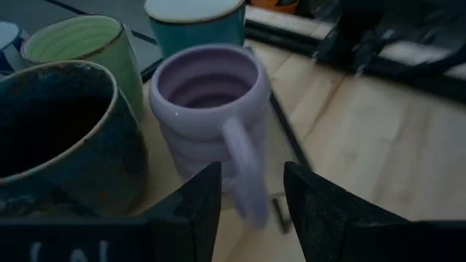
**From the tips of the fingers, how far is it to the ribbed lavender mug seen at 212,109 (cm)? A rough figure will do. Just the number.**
5

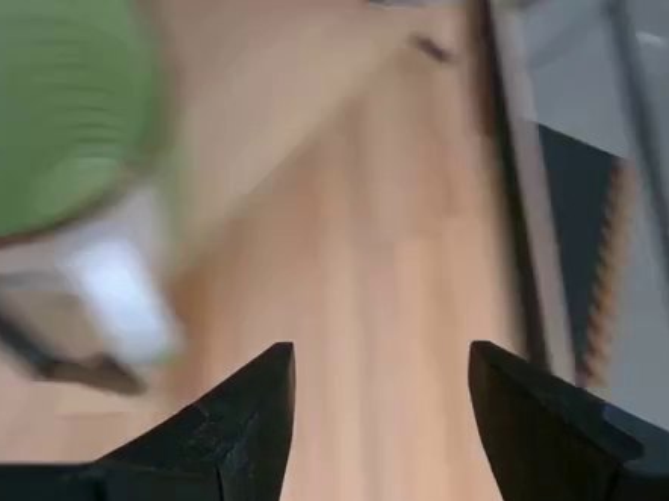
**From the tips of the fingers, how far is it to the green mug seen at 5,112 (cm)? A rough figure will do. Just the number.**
15

